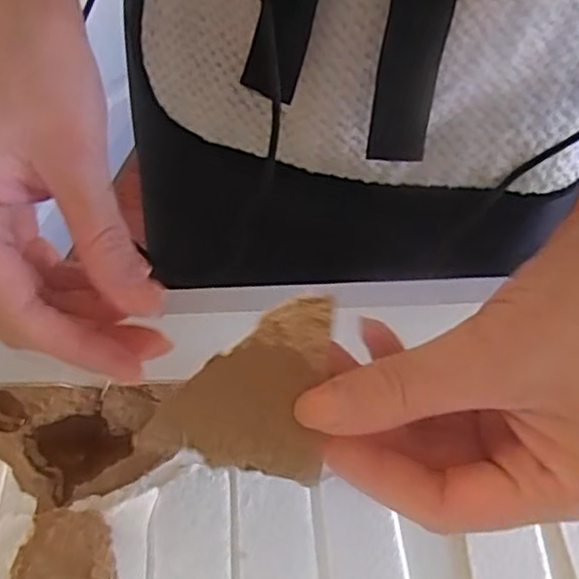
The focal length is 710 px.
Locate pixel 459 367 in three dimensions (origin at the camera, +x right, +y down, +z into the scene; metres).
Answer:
(0.045, 0.021, 0.194)

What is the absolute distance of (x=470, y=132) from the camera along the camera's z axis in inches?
16.74

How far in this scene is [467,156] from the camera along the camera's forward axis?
43.4 cm

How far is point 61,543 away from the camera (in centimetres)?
25.6

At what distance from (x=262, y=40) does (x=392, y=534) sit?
0.25 m

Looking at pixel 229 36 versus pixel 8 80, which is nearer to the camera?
pixel 8 80

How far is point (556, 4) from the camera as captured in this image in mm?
372

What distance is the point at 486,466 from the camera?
0.663 feet

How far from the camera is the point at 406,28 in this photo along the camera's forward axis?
1.156 ft

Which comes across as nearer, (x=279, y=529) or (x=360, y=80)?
(x=279, y=529)

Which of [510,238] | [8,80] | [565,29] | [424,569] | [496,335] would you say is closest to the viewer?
[496,335]

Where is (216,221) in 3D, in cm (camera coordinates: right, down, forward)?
(-4.9, -4.5, 47.0)

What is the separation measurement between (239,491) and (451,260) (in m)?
0.26

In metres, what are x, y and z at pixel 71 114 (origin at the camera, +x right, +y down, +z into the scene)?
(-0.071, -0.057, 0.224)

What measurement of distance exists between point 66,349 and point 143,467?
0.09 m

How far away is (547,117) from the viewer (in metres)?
0.42

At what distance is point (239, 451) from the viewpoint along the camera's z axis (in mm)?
204

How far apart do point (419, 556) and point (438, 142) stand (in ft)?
0.82

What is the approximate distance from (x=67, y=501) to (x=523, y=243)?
0.33m

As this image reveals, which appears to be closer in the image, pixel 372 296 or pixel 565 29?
pixel 372 296

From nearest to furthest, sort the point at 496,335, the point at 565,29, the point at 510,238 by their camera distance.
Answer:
the point at 496,335
the point at 565,29
the point at 510,238

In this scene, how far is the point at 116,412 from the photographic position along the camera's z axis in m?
0.30

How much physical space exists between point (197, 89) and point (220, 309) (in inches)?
8.24
